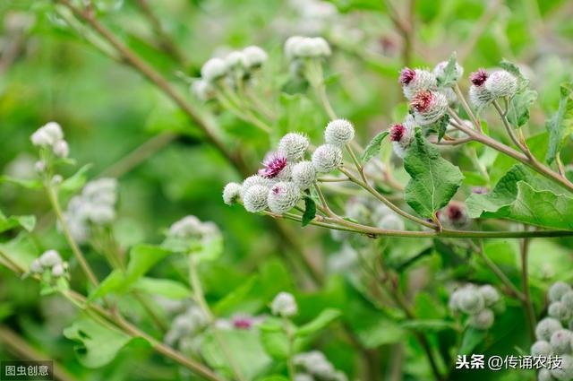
- viewer distance to the white flower bud at (416, 82): 71.8 cm
- viewer distance to the white bristly bur at (501, 84): 71.0 cm
- viewer distance to the large green leaf at (429, 177): 72.1 cm
- viewer distance to the burdock flower head at (402, 136): 72.6 cm
